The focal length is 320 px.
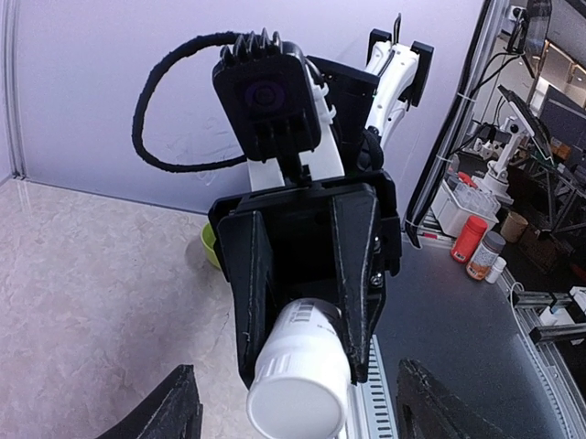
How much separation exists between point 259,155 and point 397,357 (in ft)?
1.39

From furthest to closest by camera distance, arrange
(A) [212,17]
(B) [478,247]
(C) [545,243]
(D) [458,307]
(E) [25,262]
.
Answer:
(C) [545,243], (B) [478,247], (D) [458,307], (A) [212,17], (E) [25,262]

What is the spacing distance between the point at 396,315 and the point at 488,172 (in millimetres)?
960

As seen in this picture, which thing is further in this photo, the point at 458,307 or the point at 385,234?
the point at 458,307

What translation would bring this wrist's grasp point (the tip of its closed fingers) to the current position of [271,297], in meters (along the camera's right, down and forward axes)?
(-0.011, -0.016, 0.048)

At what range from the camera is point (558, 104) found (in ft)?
9.50

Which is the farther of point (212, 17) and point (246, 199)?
point (212, 17)

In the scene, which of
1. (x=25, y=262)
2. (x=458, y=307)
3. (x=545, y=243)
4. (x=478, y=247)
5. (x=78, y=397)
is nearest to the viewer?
(x=78, y=397)

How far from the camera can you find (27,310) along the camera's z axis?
34.4cm

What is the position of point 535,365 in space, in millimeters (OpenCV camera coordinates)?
(463, 280, 456)

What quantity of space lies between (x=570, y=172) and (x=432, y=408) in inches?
159.17

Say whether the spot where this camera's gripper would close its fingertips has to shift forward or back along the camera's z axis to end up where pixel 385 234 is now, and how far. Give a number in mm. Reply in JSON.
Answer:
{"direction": "forward", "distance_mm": 68}

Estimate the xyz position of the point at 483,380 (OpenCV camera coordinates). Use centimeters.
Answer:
(31.0, 26.4, 42.0)

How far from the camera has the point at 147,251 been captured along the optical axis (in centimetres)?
51.4

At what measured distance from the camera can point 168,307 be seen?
0.43 metres

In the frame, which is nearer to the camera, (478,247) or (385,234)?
(385,234)

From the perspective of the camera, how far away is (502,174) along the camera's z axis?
1106mm

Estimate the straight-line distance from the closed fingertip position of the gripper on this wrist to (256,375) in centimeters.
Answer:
1.5

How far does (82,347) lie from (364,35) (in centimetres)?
68.8

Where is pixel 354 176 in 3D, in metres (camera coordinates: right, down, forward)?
(0.032, -0.023, 0.165)

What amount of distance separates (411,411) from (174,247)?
0.52m

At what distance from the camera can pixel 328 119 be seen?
151 mm

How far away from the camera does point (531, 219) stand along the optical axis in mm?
2731

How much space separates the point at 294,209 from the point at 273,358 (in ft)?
0.26

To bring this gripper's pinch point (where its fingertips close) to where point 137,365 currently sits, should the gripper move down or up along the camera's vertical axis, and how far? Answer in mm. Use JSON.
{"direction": "down", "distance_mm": 131}

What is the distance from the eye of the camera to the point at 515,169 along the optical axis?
132.08 inches

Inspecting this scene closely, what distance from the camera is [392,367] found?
42.5 centimetres
